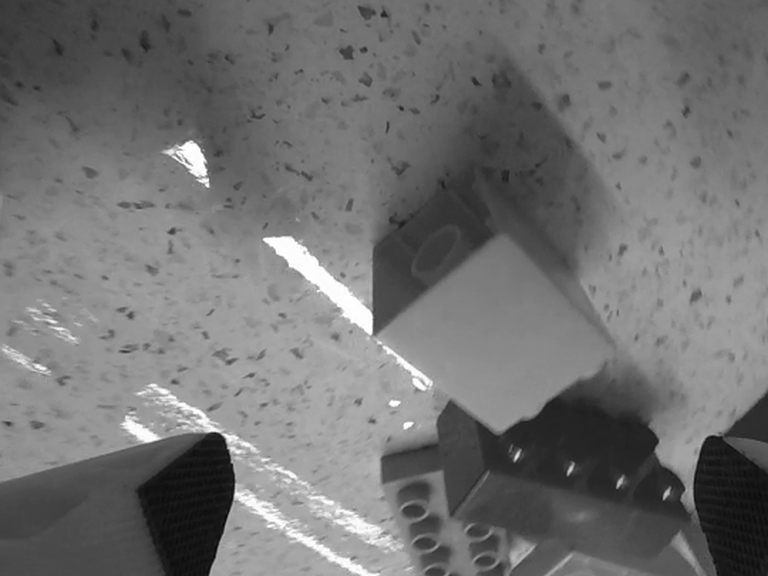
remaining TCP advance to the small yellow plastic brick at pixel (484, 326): 0.7 inches
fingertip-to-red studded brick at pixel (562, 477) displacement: 0.9 inches right; 1.3 inches down; 1.1 inches forward
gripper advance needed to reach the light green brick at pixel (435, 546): 1.6 inches
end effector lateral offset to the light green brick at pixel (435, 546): 0.3 inches left
